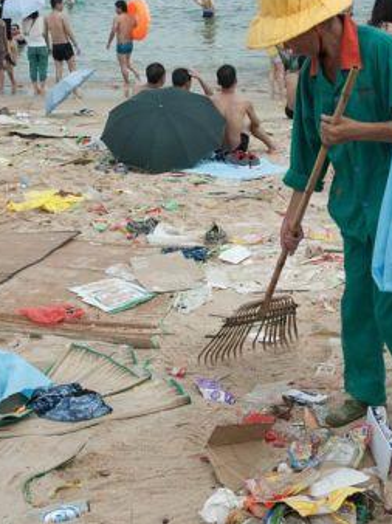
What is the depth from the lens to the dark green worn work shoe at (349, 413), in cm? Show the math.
Edge pixels: (325, 423), (366, 404)
Real size across the view ≈ 19.4 cm
Size in the image = √((366 − 325)² + (423 − 404)²) = 45 px
Focal length ≈ 820 px
Distance from the camera = focal length × real size / size in the image = 820 × 19.4 / 45 = 353.5 cm
